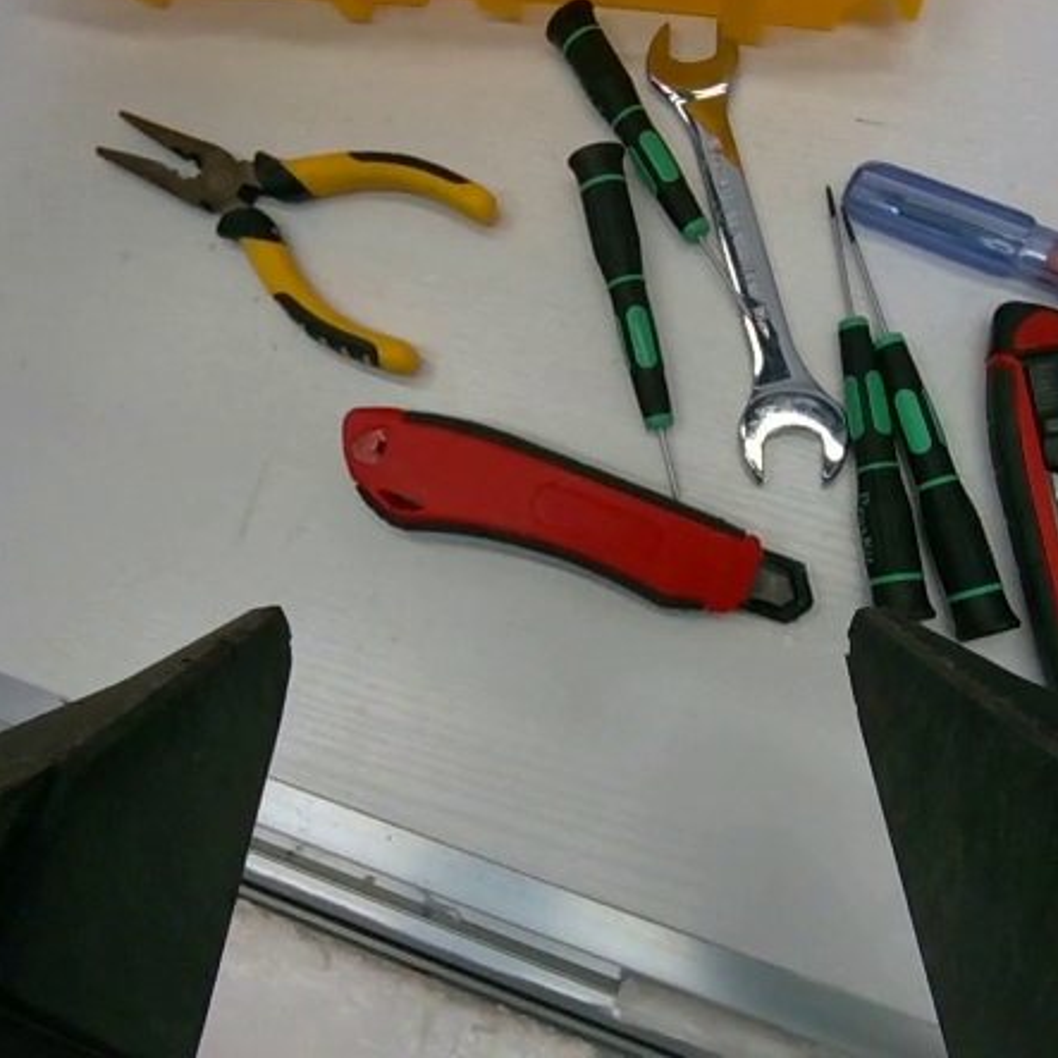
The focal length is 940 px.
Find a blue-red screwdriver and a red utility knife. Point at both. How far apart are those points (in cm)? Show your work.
Blue-red screwdriver: pixel (982, 230), depth ≈ 29.1 cm
Red utility knife: pixel (564, 512), depth ≈ 29.3 cm
Offset in the image plane ≈ 15.7 cm
Depth offset = 29.3 - 29.1 = 0.2 cm
Distance = √(offset in the image plane² + depth offset²) = √(15.7² + 0.2²) = 15.7 cm
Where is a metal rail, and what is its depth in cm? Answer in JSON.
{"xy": [519, 918], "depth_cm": 29.5}
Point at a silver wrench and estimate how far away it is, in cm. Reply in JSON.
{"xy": [743, 271], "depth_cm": 31.3}
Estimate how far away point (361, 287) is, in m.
0.34
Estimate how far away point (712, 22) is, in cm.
33.2
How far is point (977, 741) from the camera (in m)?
0.10
